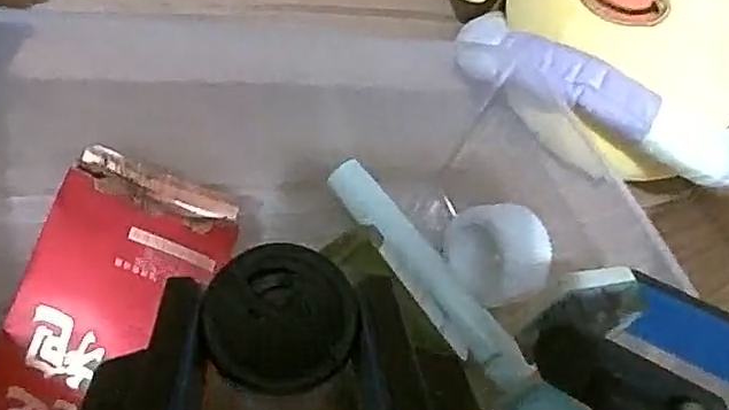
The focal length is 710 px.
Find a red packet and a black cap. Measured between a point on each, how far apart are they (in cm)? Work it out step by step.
Red packet: at (125, 226), depth ≈ 19.8 cm
Black cap: at (279, 319), depth ≈ 11.1 cm
Gap across the image ≈ 4.4 cm
Depth gap = 19.8 - 11.1 = 8.7 cm
Total distance = √(gap across the image² + depth gap²) = √(4.4² + 8.7²) = 9.7 cm
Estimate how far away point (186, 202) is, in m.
0.213
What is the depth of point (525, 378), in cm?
21.4
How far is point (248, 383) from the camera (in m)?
0.102
